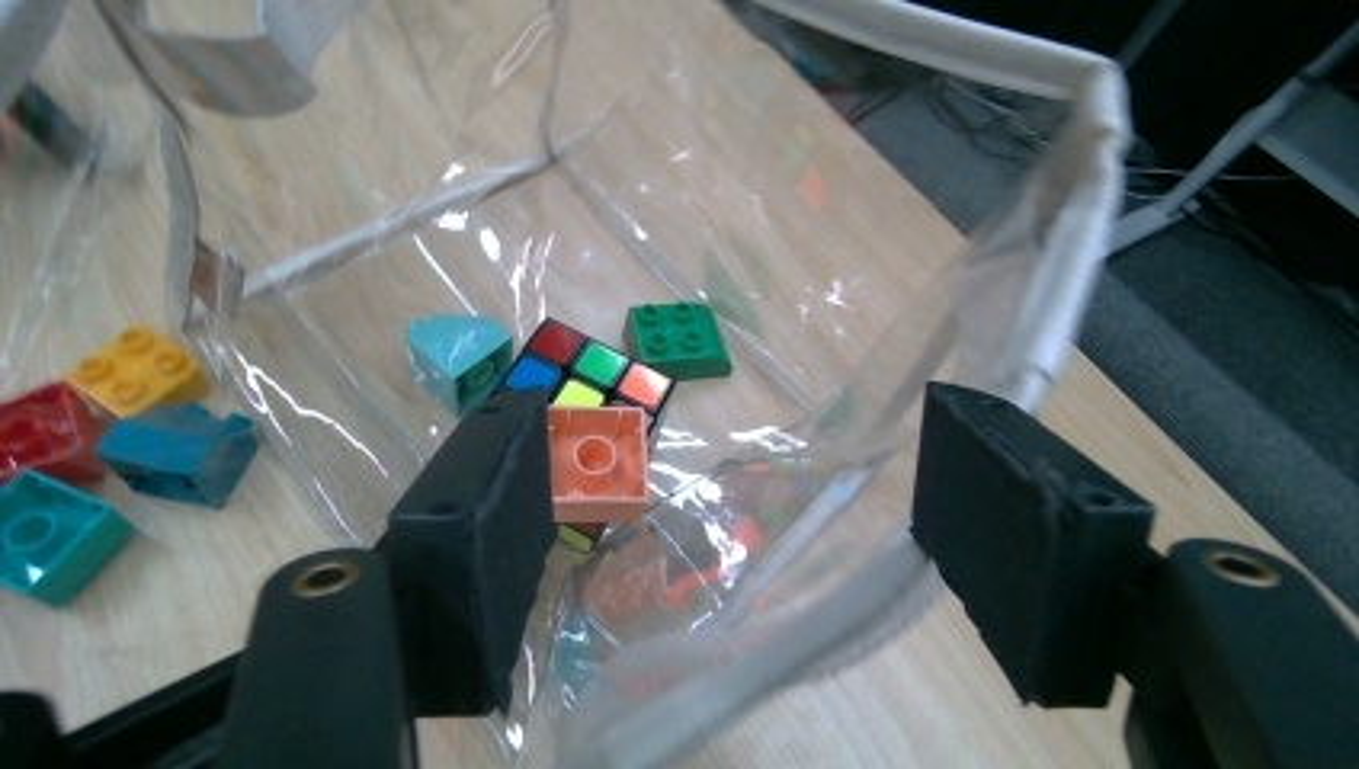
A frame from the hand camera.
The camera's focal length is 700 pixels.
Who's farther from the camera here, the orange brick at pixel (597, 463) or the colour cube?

The colour cube is farther.

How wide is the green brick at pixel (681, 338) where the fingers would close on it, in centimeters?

Somewhere near 4.6 cm.

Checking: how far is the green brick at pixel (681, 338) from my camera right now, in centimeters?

31.7 cm from the camera.

